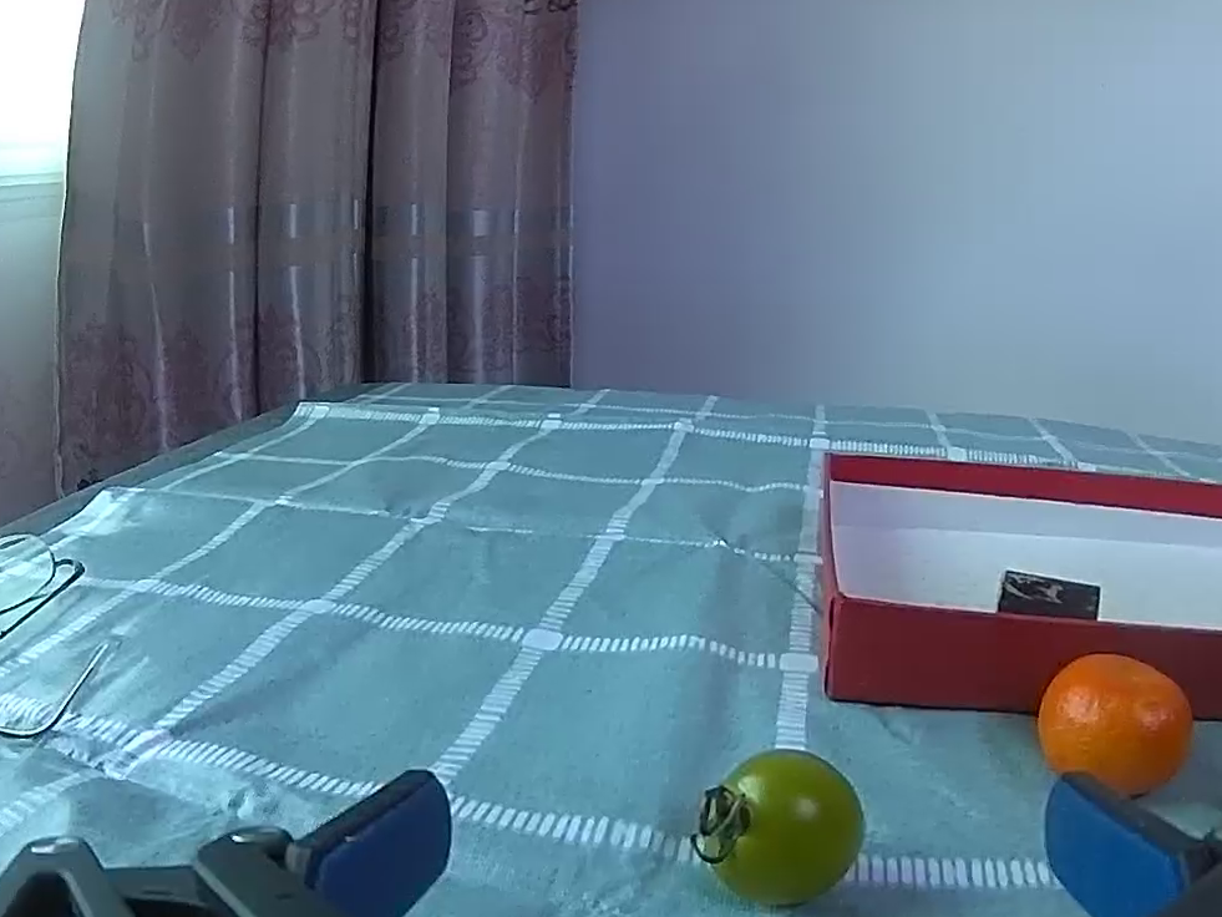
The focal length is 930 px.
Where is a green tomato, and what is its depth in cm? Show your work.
Position in the image: (785, 827)
Edge pixels: (719, 881), (845, 778)
Size in pixels = √((845 - 719)² + (881 - 778)²) = 163 px
Real size ≈ 3.4 cm
Depth = focal length · real size / size in pixels = 930 · 3.4 / 163 = 19.4 cm
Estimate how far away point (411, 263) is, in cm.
102.0
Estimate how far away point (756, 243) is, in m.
1.280
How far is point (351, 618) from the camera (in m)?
0.312
